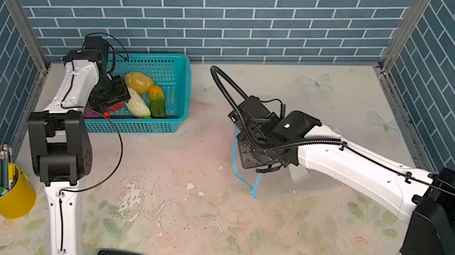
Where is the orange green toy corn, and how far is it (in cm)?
(156, 98), 108.3 cm
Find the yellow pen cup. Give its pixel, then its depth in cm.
(19, 201), 82.4 cm
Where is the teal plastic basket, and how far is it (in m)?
(172, 72), 1.144 m
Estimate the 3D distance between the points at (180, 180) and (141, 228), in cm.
15.8
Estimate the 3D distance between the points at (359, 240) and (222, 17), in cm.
71.9
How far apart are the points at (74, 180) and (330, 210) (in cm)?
62.7
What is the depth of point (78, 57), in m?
0.796
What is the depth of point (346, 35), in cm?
117.9
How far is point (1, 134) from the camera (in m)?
1.028
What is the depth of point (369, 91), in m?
1.177
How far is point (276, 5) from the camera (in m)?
1.092
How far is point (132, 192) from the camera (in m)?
0.935
